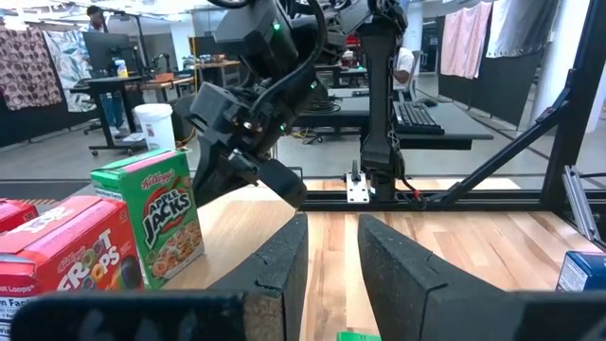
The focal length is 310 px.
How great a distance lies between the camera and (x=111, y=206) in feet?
0.64

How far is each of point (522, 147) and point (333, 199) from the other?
0.41 metres

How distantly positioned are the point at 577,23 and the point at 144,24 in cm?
572.4

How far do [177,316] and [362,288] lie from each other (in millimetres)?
486

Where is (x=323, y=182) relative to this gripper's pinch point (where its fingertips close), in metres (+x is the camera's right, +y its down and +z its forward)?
(0.039, 0.006, 0.751)

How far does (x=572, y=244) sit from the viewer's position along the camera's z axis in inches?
21.73

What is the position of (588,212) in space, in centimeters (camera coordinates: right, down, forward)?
(54.0, 7.5, 57.9)

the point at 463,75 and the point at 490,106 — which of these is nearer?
the point at 490,106

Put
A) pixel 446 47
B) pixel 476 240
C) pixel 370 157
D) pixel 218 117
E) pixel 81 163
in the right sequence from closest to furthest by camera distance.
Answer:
pixel 218 117 < pixel 476 240 < pixel 370 157 < pixel 81 163 < pixel 446 47

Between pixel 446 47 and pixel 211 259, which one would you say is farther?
pixel 446 47

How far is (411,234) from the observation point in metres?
0.61

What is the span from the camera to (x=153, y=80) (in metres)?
4.16

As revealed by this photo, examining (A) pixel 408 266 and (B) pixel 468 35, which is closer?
(A) pixel 408 266

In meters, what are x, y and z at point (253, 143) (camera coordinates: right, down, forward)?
(-0.056, -0.032, 0.326)

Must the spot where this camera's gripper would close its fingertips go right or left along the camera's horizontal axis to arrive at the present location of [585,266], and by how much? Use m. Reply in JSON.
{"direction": "right", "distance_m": 0.292}

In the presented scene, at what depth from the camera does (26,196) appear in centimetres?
285.0

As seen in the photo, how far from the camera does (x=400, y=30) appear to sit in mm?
528

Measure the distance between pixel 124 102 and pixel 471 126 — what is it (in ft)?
13.69

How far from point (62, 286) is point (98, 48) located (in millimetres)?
4363

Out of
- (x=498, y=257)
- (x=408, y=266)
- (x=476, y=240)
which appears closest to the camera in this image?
(x=408, y=266)

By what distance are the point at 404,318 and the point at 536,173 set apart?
11.634 ft

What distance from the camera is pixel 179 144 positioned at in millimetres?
4101

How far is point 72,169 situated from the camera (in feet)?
11.32

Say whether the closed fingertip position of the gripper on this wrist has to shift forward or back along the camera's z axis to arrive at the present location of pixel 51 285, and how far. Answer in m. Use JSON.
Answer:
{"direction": "forward", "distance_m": 0.038}

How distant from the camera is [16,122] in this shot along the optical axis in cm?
443.1

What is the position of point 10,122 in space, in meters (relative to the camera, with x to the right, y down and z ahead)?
(-4.236, -0.729, 4.363)

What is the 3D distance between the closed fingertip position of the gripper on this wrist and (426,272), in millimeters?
47
